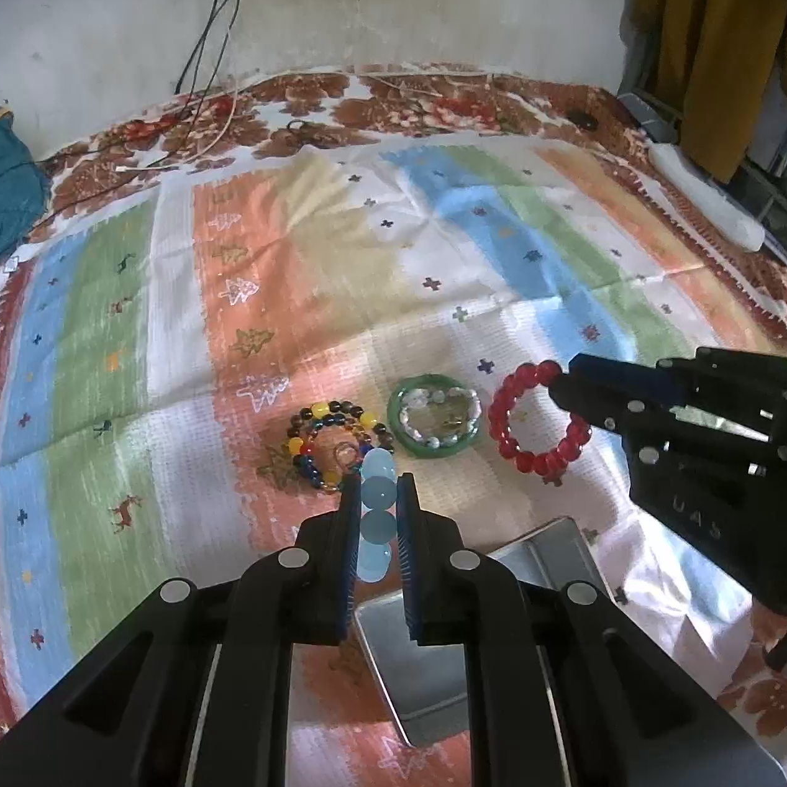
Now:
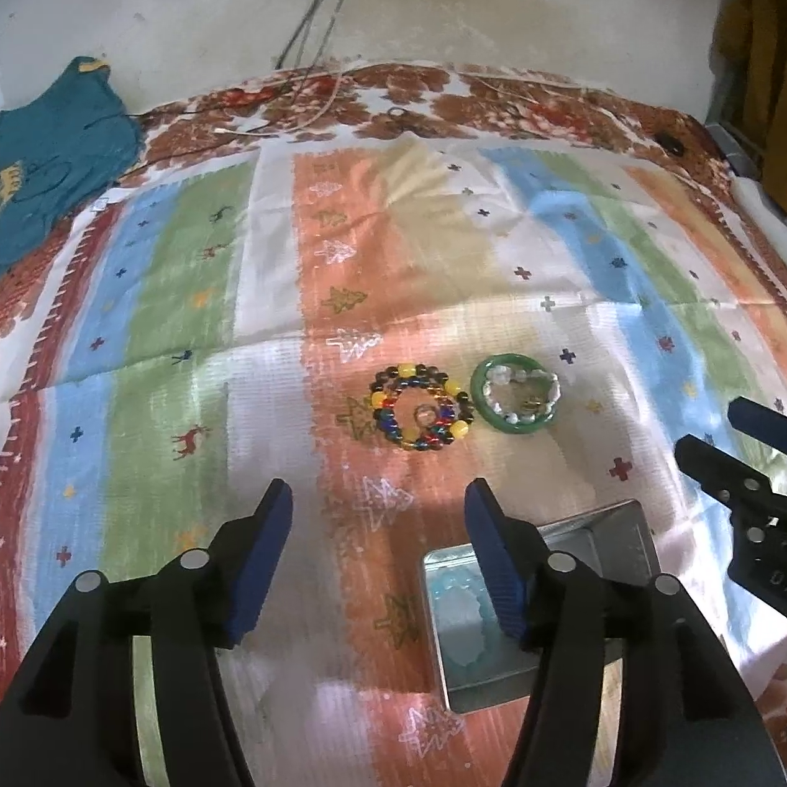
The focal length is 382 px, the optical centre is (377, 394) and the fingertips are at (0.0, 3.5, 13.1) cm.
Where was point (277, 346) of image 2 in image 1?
[190, 405]
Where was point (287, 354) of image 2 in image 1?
[201, 412]
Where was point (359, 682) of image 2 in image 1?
[328, 721]
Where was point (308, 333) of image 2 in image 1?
[218, 386]
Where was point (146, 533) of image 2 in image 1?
[105, 612]
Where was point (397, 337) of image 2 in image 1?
[306, 377]
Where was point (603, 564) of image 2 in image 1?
[548, 575]
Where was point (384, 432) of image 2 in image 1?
[306, 478]
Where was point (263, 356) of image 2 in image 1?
[178, 418]
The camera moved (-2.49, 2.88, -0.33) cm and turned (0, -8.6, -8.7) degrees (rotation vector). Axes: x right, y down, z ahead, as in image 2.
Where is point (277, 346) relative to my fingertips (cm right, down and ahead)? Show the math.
Match in image 1: (190, 405)
Lens distortion: large, but it has little effect on this depth
With the camera's turn undone = (190, 405) rotated by (0, 8.6, 8.7) degrees = (257, 382)
Parallax in y = 382 - 346 = 36 px
Pixels from centre = 382 - 394 = -12 px
Depth = (focal length × move down - pixels from centre × move ahead) / parallax = (382 × 2.88 - (-12) × (-0.33)) / 36 = (1100.16 - 3.96) / 36 = 1096.2 / 36 = 30.5 cm
Right of the camera ≈ -8.3 cm
Down from the camera ≈ -3.9 cm
From the fingertips = (right, down, depth) - fingertips = (-8.3, -3.9, 30.5) - (0.0, 3.5, 13.1) = (-8.3, -7.4, 17.4) cm
Between the fingers? no
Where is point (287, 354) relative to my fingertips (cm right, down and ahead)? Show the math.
Match in image 1: (201, 412)
Lens distortion: small
With the camera's turn undone = (201, 412) rotated by (0, 8.6, 8.7) degrees = (266, 390)
Parallax in y = 390 - 354 = 36 px
Pixels from centre = 390 - 394 = -4 px
Depth = (focal length × move down - pixels from centre × move ahead) / parallax = (382 × 2.88 - (-4) × (-0.33)) / 36 = (1100.16 - 1.32) / 36 = 1098.84 / 36 = 30.5 cm
Right of the camera ≈ -7.4 cm
Down from the camera ≈ -3.2 cm
From the fingertips = (right, down, depth) - fingertips = (-7.4, -3.2, 30.5) - (0.0, 3.5, 13.1) = (-7.4, -6.7, 17.4) cm
Between the fingers? no
